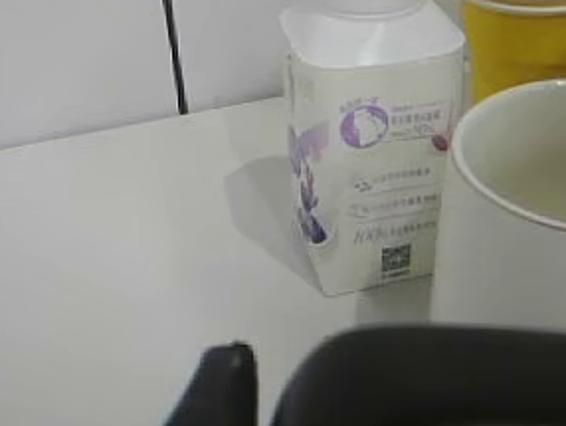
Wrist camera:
Weighing the point at (254,133) against the yellow cup seen at (541,4) for camera distance, the nearer is the yellow cup seen at (541,4).
The point at (559,201) and the yellow cup seen at (541,4) sit about 9.1 centimetres from each other.
The direct distance between the point at (260,10) and the point at (428,288) works out to 17.9 centimetres.
From the point at (34,266) to the point at (56,94) it is 10.9 centimetres.
The estimated depth of the point at (56,94) from the camera is 45.8 centimetres.
